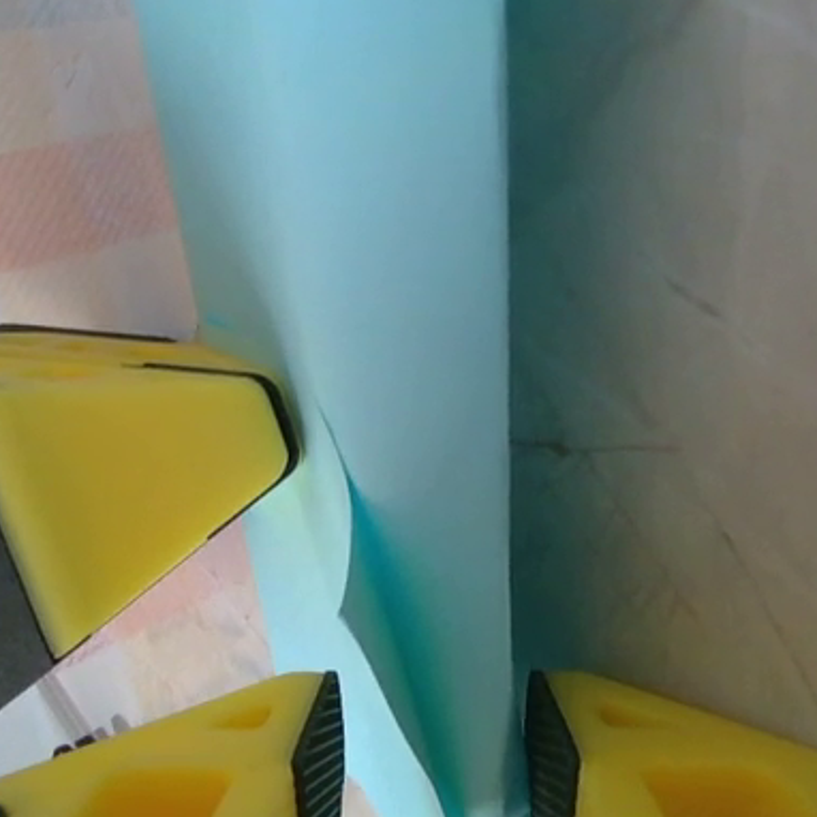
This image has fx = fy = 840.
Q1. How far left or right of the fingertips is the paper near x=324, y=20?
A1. left by 0.011 m

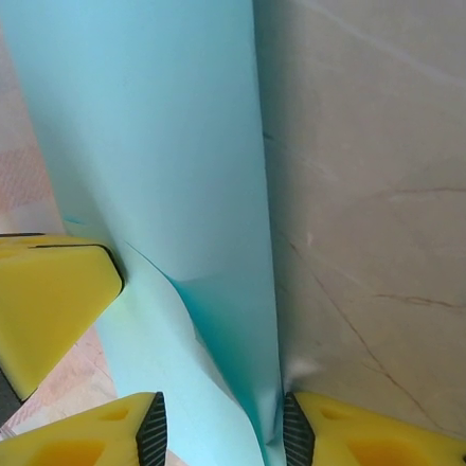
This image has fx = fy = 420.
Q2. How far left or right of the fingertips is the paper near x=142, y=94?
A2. left by 0.017 m

